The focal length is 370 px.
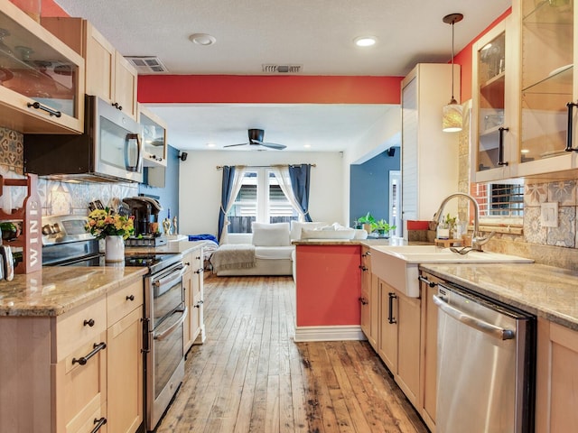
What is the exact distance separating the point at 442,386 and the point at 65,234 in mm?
2159

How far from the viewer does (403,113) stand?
11.3 ft

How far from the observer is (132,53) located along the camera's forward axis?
9.86 ft

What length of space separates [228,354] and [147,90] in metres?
2.52

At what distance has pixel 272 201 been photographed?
8227 millimetres

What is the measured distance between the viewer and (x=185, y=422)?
201cm

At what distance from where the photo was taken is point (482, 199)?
265cm

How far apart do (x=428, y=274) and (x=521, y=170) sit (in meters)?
0.64

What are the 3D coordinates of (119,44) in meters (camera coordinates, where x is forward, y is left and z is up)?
(2.84, 1.31, 1.33)

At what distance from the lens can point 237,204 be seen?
821 centimetres

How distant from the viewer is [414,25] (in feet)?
8.38

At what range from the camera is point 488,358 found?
4.20 ft

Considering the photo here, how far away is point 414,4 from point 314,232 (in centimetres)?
229

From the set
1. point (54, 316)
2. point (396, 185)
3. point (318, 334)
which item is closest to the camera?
point (54, 316)

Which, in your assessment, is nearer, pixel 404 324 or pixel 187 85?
pixel 404 324

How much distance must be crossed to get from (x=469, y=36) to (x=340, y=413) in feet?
9.02

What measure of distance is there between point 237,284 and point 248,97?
10.5 ft

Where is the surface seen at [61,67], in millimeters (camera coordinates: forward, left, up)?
(1815, 1125, 740)

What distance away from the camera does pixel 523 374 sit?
1.13 m

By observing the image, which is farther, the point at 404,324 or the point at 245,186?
the point at 245,186

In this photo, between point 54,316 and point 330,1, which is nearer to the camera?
point 54,316

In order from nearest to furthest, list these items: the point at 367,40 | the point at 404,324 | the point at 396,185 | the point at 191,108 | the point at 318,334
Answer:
the point at 404,324, the point at 367,40, the point at 318,334, the point at 191,108, the point at 396,185

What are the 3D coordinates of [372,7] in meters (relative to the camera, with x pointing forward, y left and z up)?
(2.32, -0.53, 1.33)
